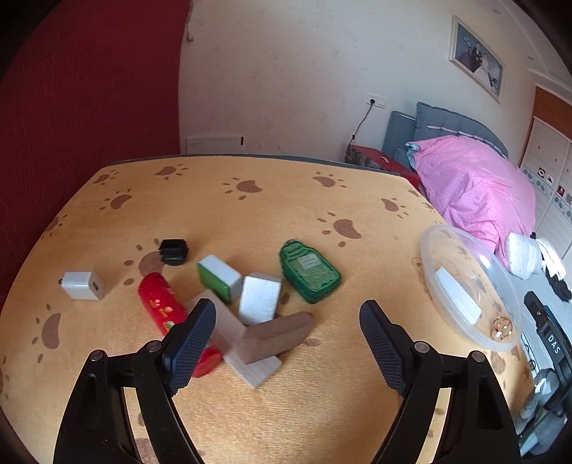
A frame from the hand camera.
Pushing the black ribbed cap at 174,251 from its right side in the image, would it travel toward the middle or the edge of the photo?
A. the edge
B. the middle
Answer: A
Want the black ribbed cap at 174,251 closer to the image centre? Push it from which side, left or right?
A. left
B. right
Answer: A
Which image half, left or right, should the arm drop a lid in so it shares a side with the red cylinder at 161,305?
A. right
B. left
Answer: B
